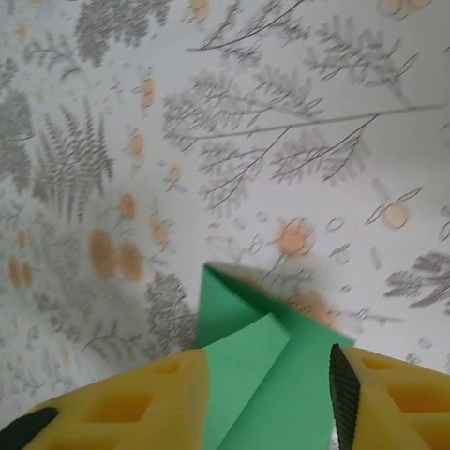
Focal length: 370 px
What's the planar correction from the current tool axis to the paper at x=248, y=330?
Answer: Left 0.4 in, down 1.7 in
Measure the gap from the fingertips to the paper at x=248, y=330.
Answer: Approximately 2.9 in
